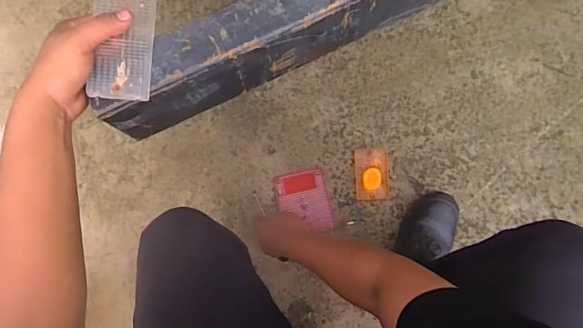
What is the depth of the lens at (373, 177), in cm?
93.2
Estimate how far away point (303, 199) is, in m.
0.916
